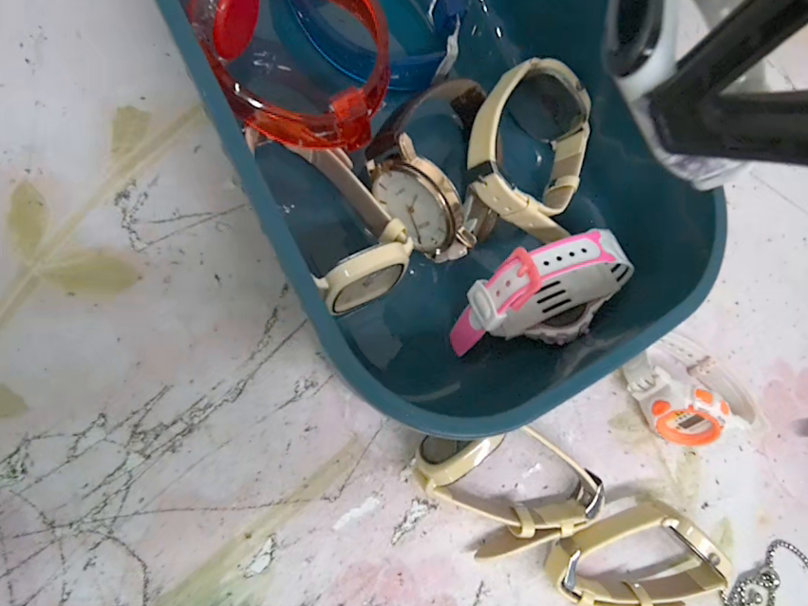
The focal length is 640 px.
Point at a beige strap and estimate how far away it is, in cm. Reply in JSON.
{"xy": [654, 596], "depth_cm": 25.4}
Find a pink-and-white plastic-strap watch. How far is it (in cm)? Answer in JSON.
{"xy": [553, 280], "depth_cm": 23.9}
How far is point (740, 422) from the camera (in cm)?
27.6
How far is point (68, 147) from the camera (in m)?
0.229
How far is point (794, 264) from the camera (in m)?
0.341
